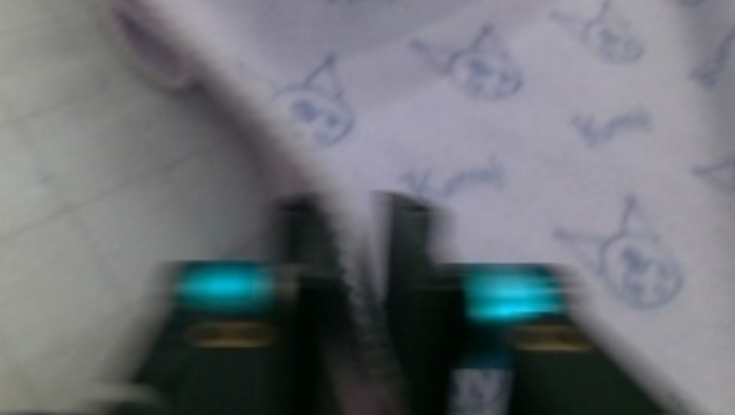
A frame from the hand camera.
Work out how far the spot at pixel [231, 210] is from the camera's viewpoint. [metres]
roughly 0.116 m
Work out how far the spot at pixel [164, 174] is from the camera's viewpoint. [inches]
roughly 4.6 in
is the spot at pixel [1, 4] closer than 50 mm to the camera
no
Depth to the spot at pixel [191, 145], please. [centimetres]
roughly 12.2 cm
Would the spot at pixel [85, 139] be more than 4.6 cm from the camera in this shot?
yes
